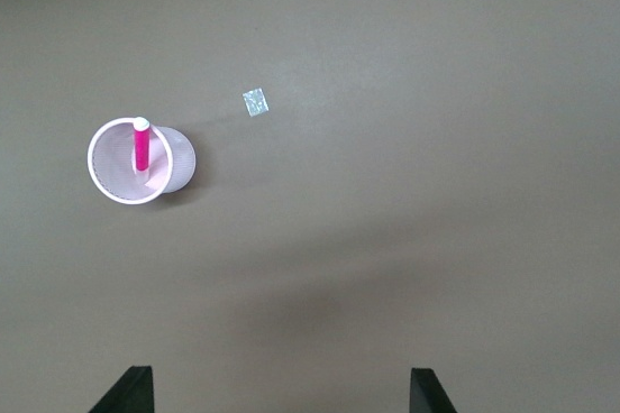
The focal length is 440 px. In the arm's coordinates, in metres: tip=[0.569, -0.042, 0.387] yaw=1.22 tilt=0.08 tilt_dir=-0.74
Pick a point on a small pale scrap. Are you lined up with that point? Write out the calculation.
Small pale scrap: at (256, 103)
Where the gripper would land: (312, 211)
Offset right in the image ≈ -0.067 m
Offset up in the image ≈ 0.135 m
Image right, in the arm's axes = (cos(yaw), sin(yaw)) = (cos(1.22), sin(1.22)) = (0.344, 0.939)
Image up, in the arm's axes = (-sin(yaw), cos(yaw)) = (-0.939, 0.344)
Move = offset right · image right + offset up · image up = -0.067 · (0.344, 0.939) + 0.135 · (-0.939, 0.344) = (-0.150, -0.016) m
Target = tip + move = (0.569, -0.042) + (-0.150, -0.016) = (0.419, -0.058) m
Distance to move = √((-0.150)² + (-0.016)²) = 0.151 m
Lined up (within 0.02 m)? 0.151 ≥ 0.02, so no
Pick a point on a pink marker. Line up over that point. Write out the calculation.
Pink marker: at (142, 126)
Where the gripper would land: (312, 211)
Offset right in the image ≈ -0.165 m
Offset up in the image ≈ 0.106 m
Image right, in the arm's axes = (cos(yaw), sin(yaw)) = (cos(1.22), sin(1.22)) = (0.344, 0.939)
Image up, in the arm's axes = (-sin(yaw), cos(yaw)) = (-0.939, 0.344)
Move = offset right · image right + offset up · image up = -0.165 · (0.344, 0.939) + 0.106 · (-0.939, 0.344) = (-0.156, -0.118) m
Target = tip + move = (0.569, -0.042) + (-0.156, -0.118) = (0.413, -0.160) m
Distance to move = √((-0.156)² + (-0.118)²) = 0.196 m
Lined up to begin with (within 0.02 m)? 0.196 ≥ 0.02, so no
